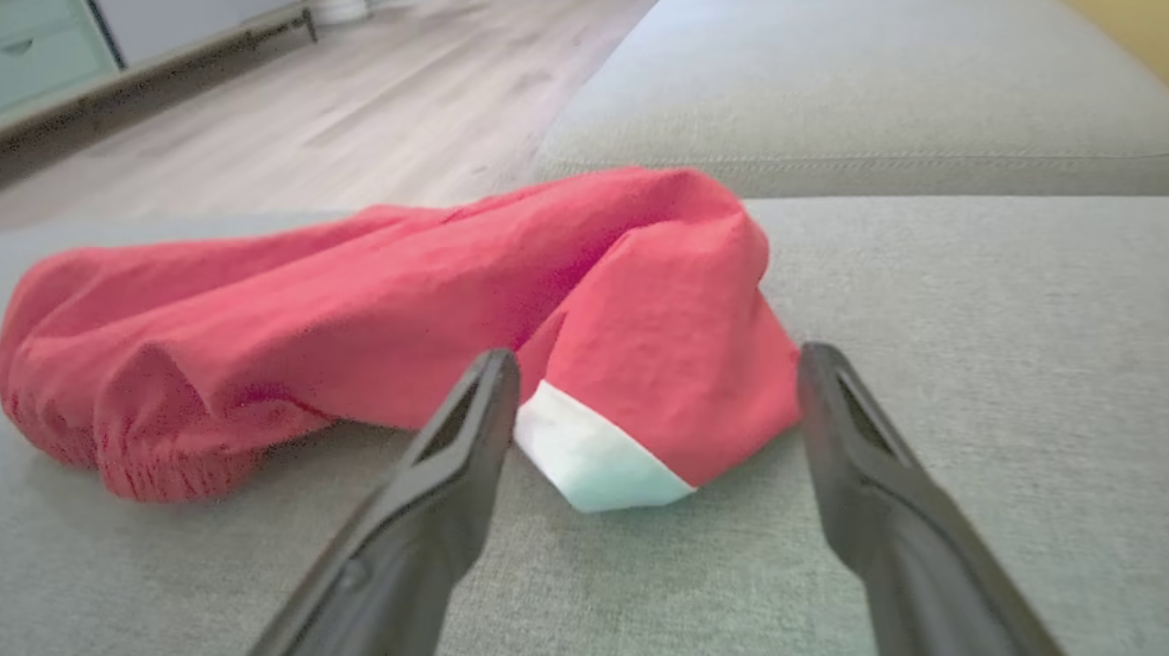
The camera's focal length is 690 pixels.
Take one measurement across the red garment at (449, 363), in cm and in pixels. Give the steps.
Actual size ≈ 25.5 cm
Endpoints: (20, 427), (775, 316)
Size in the image = √((775 − 20)² + (427 − 316)²) = 763 px
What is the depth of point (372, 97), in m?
2.02
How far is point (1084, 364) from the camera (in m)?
0.23
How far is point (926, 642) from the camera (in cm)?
6.6
